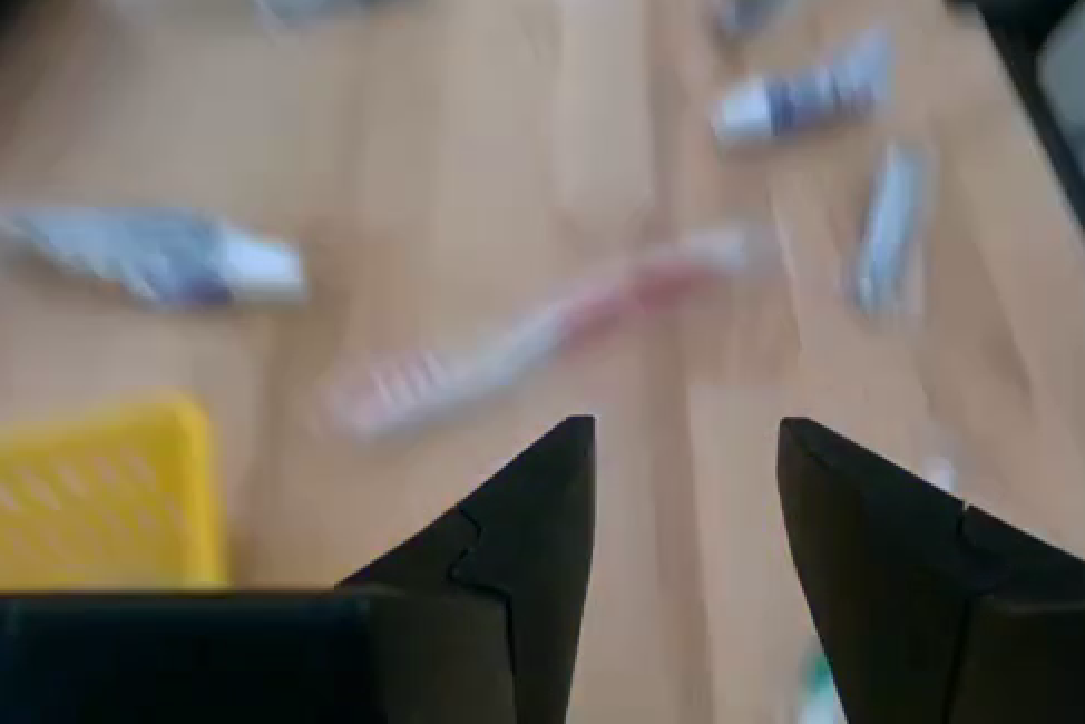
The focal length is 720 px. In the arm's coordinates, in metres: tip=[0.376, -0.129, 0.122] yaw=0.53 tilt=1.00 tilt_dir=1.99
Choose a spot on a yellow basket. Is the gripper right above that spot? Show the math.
Yellow basket: pixel (72, 504)
Where the gripper would land: (592, 645)
Offset right in the image ~ -0.133 m
Offset up in the image ~ 0.019 m
Image right, in the arm's axes = (cos(yaw), sin(yaw)) = (cos(0.53), sin(0.53)) = (0.863, 0.506)
Image up, in the arm's axes = (-sin(yaw), cos(yaw)) = (-0.506, 0.863)
Move = offset right * image right + offset up * image up = -0.133 * (0.863, 0.506) + 0.019 * (-0.506, 0.863) = (-0.124, -0.051) m
Target = tip + move = (0.376, -0.129) + (-0.124, -0.051) = (0.252, -0.180) m
Distance to move = sqrt((-0.124)**2 + (-0.051)**2) = 0.134 m
Lined up (within 0.02 m)? 0.134 >= 0.02, so no
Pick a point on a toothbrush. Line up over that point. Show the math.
Toothbrush: pixel (428, 382)
Where the gripper would land: (592, 645)
Offset right in the image ~ -0.058 m
Offset up in the image ~ 0.078 m
Image right, in the arm's axes = (cos(yaw), sin(yaw)) = (cos(0.53), sin(0.53)) = (0.863, 0.506)
Image up, in the arm's axes = (-sin(yaw), cos(yaw)) = (-0.506, 0.863)
Move = offset right * image right + offset up * image up = -0.058 * (0.863, 0.506) + 0.078 * (-0.506, 0.863) = (-0.090, 0.038) m
Target = tip + move = (0.376, -0.129) + (-0.090, 0.038) = (0.286, -0.091) m
Distance to move = sqrt((-0.090)**2 + 0.038**2) = 0.098 m
Already lined up (within 0.02 m)? 0.098 >= 0.02, so no
